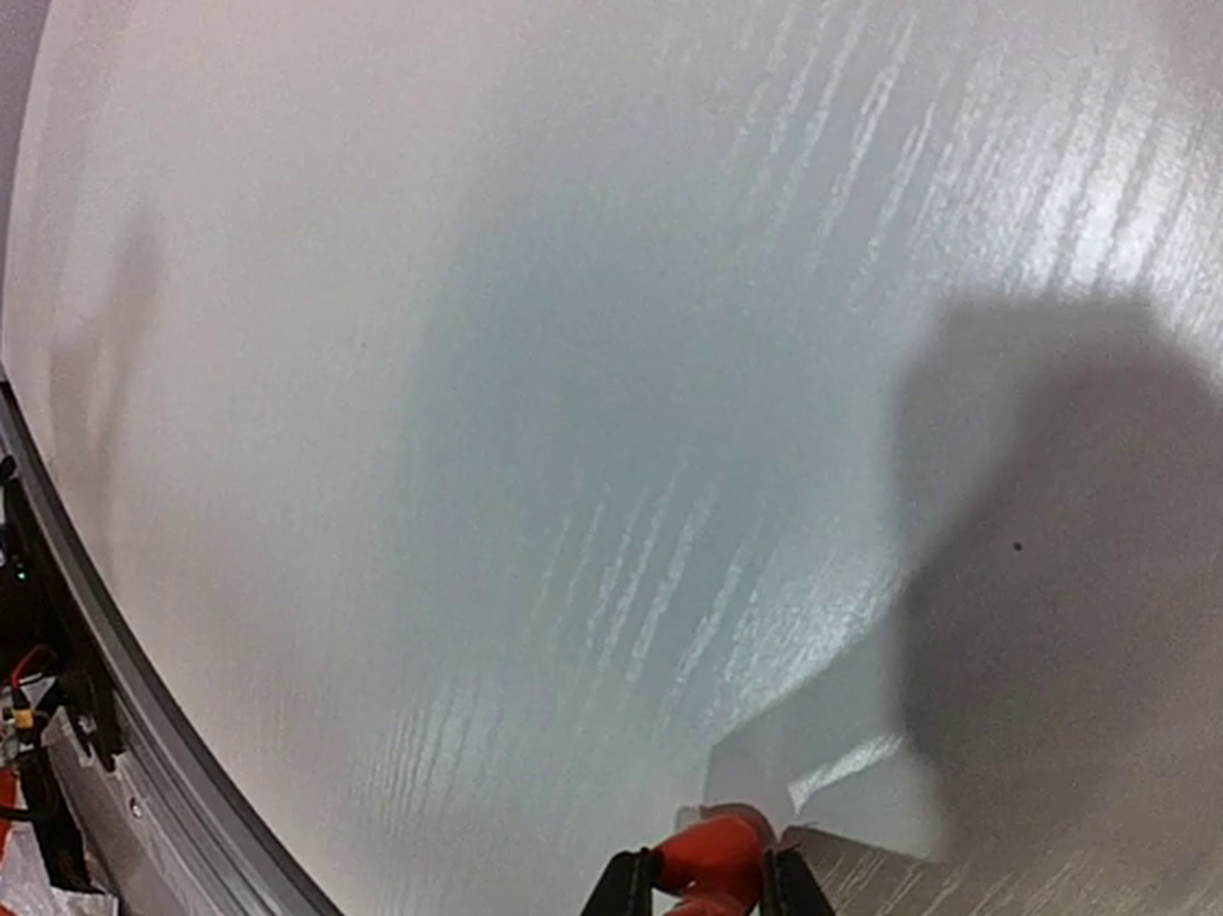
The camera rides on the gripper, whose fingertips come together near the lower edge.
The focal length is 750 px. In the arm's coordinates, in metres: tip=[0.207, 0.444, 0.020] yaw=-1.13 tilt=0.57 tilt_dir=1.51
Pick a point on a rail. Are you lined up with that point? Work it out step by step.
Rail: pixel (132, 722)
Spot straight below the gripper: (705, 882)
Error right in the picture ≈ -0.292 m
Error up in the picture ≈ -0.067 m (measured parallel to the ground, though from here the point appears above the landing spot)
Picture right, in the arm's axes = (cos(yaw), sin(yaw)) = (cos(-1.13), sin(-1.13)) = (0.427, -0.904)
Picture up, in the arm's axes = (-sin(yaw), cos(yaw)) = (0.904, 0.427)
Move = error right × picture right + error up × picture up = -0.292 × (0.427, -0.904) + (-0.067) × (0.904, 0.427) = (-0.185, 0.235) m
Goal = tip + move = (0.207, 0.444) + (-0.185, 0.235) = (0.022, 0.679) m
Distance to move = √((-0.185)² + 0.235²) = 0.299 m
Lined up (within 0.02 m)? 0.299 ≥ 0.02, so no
